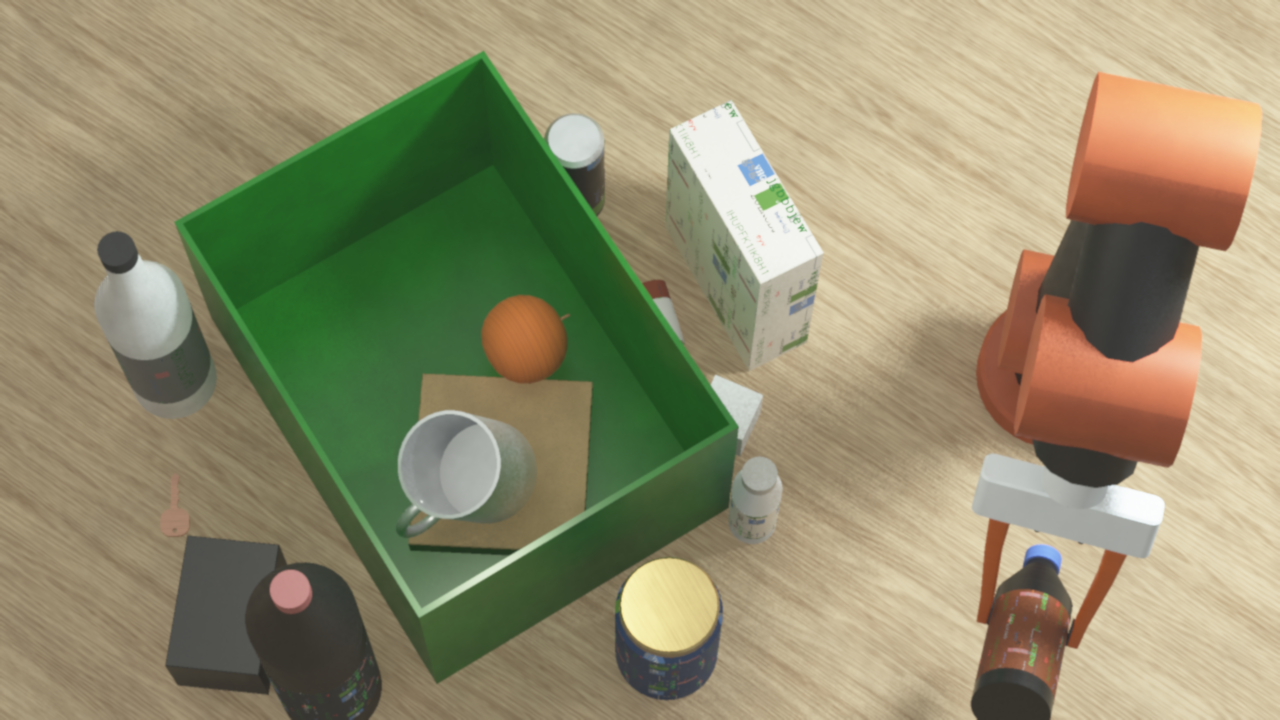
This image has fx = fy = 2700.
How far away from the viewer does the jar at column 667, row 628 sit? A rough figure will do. 2.2 meters
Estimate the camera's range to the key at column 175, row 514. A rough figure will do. 2.4 meters
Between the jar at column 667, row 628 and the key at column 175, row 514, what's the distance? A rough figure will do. 0.5 meters
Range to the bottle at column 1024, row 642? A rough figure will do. 2.1 meters
